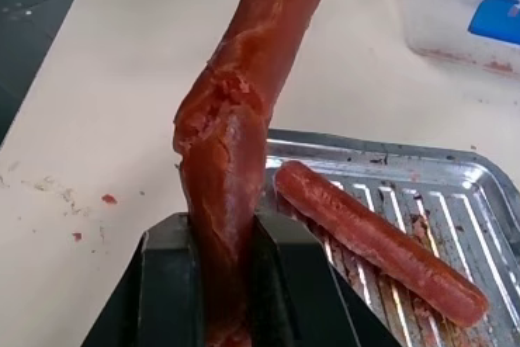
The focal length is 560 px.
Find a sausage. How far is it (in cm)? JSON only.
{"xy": [364, 232], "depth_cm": 21.5}
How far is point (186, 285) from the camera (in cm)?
7.0
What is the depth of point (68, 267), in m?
0.20
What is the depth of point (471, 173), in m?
0.26
